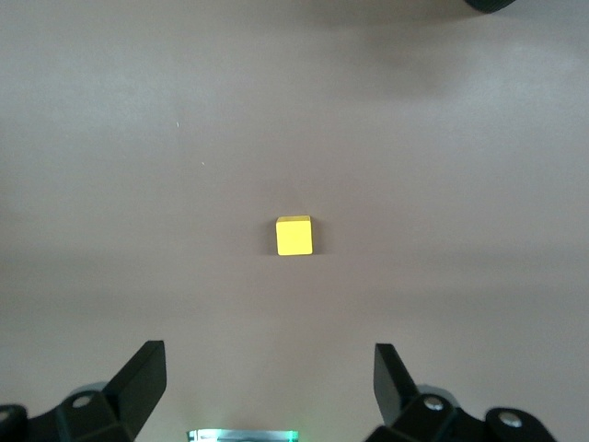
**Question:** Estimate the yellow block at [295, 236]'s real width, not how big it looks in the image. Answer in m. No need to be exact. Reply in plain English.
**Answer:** I'd estimate 0.05 meters.

